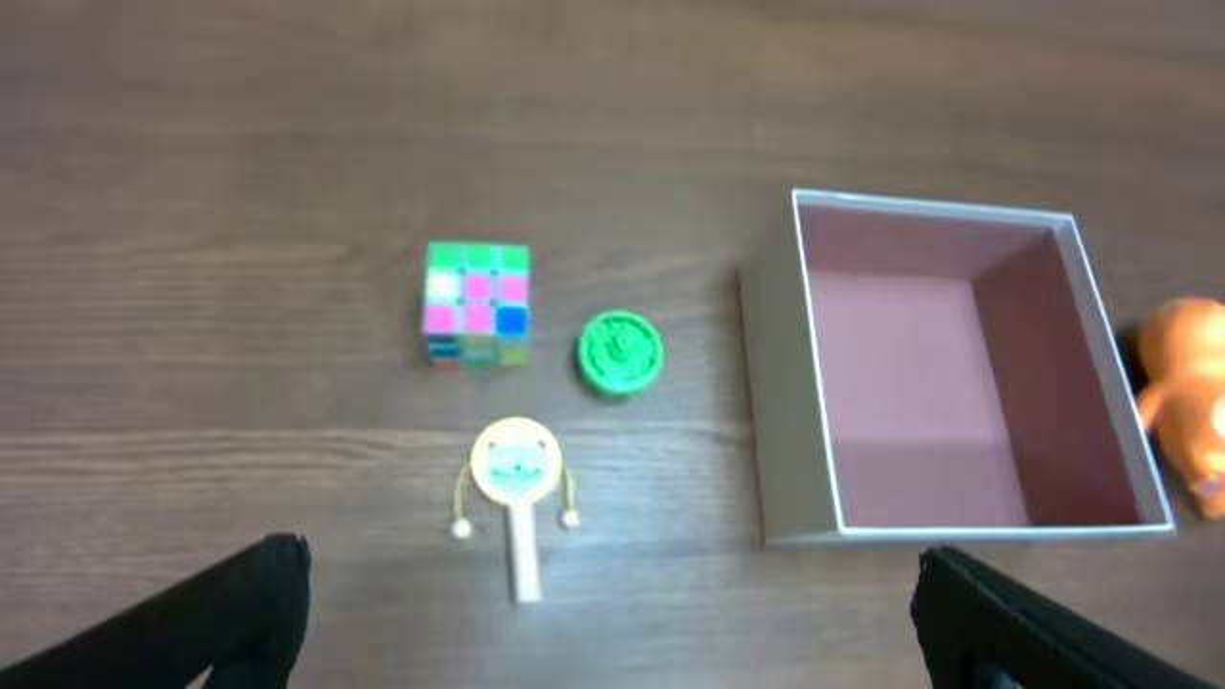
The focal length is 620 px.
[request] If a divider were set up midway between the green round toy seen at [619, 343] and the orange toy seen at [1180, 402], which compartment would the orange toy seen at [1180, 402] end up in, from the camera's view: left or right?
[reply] Right.
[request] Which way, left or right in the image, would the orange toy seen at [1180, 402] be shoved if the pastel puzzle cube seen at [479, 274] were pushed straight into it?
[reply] Right.
